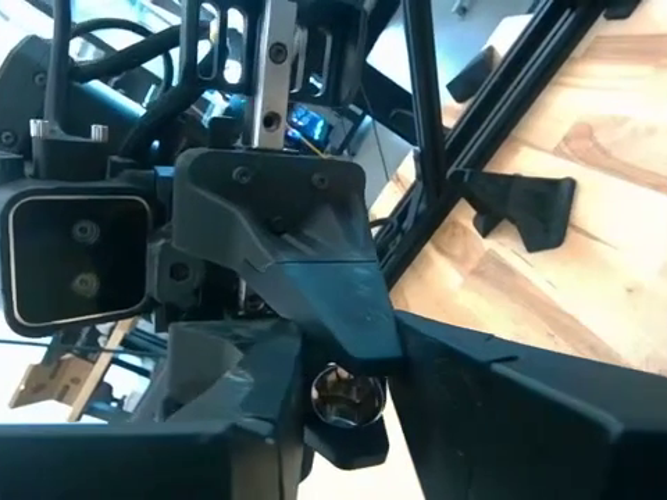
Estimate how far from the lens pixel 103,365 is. 219.3 centimetres
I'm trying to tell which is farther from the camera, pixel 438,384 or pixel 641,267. Pixel 641,267
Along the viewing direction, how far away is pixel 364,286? 10.6 centimetres
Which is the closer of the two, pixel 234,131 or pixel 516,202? Pixel 234,131
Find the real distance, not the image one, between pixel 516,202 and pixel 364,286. 27.1 centimetres
